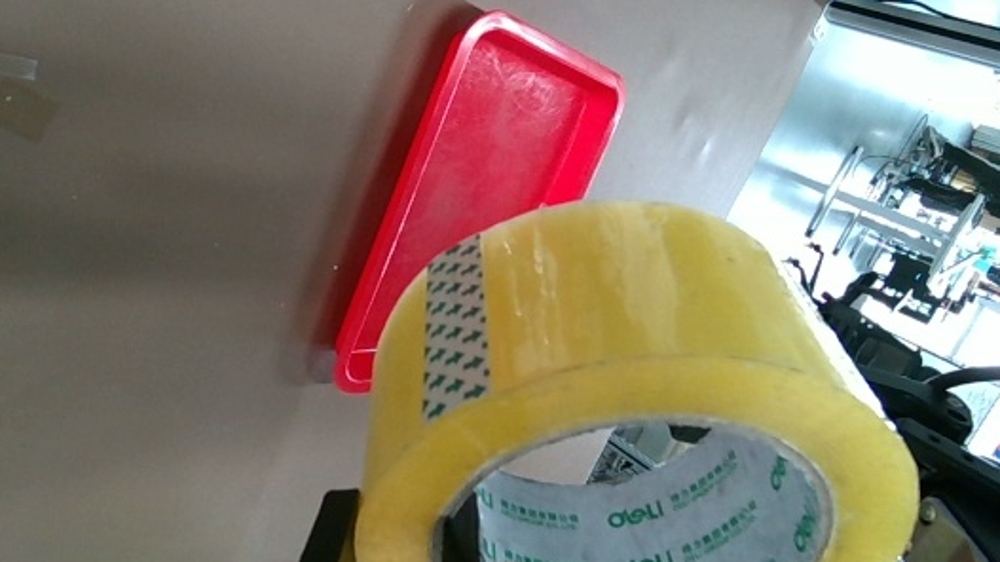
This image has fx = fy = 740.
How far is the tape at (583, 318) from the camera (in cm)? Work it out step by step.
Physical size ~ 9.3 cm
Edges: (370, 426), (896, 435)
Apparent size = sqrt((896 - 370)**2 + (435 - 426)**2) = 526 px
Distance from the camera = focal length * physical size / apparent size = 740 * 9.3 / 526 = 13.1 cm
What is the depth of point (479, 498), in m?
0.188
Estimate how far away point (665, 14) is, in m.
0.787
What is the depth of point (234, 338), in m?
0.553
